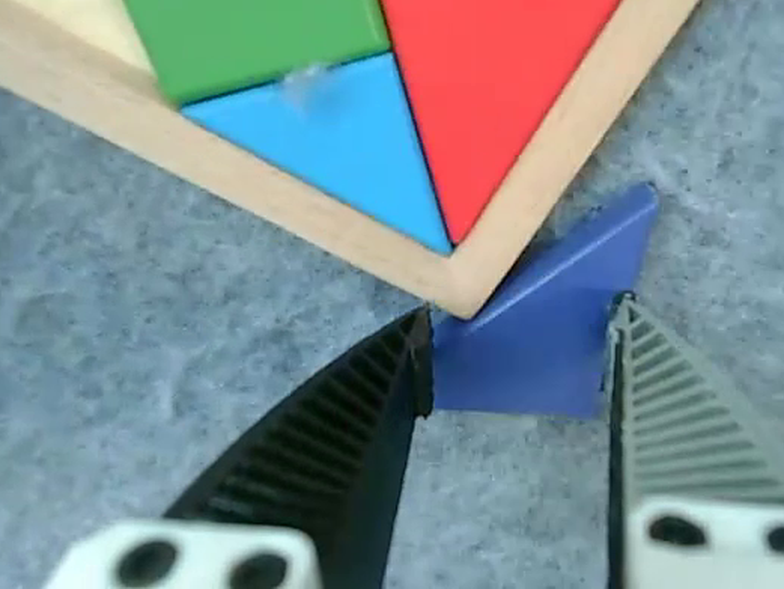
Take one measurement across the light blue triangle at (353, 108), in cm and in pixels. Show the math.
True size ≈ 2.4 cm
Opposite edges: (314, 185), (382, 54)
Size in the image = sqrt((382 - 314)^2 + (185 - 54)^2) = 148 px
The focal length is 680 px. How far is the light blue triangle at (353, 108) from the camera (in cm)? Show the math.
Depth = focal length * true size / size in the image = 680 * 2.4 / 148 = 11.0 cm
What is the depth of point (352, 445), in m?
0.094
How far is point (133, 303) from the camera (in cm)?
13.0
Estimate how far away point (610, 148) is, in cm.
11.5
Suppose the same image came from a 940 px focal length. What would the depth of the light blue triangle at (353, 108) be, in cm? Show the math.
Depth = focal length * true size / size in the image = 940 * 2.4 / 148 = 15.2 cm
